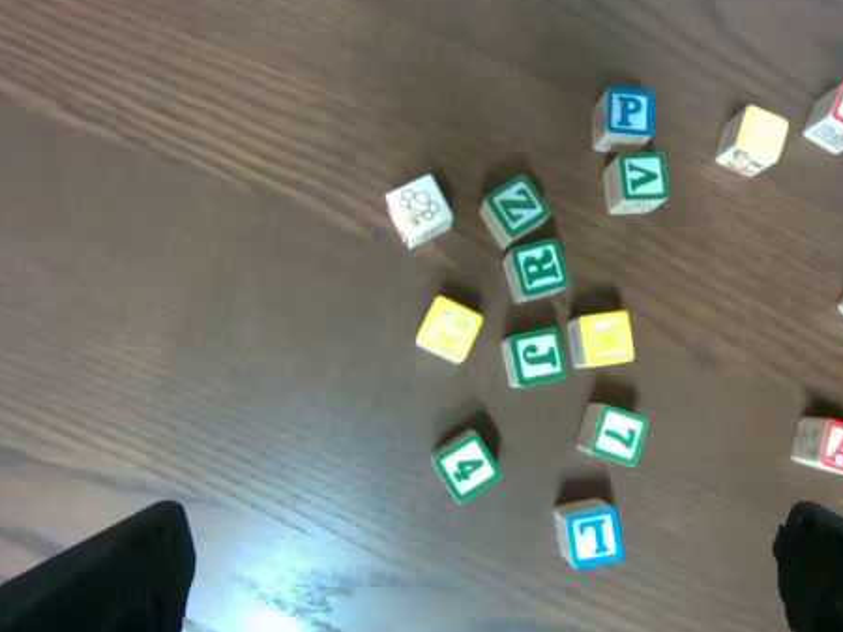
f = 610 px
(1) Relative to the gripper, how far over to the left or right is the yellow cube at pixel (452, 323)? Measure in inches. Answer in a sentence.
Solution: Measured left/right from the fingertips, the yellow cube at pixel (452, 323) sits 0.6 in left.
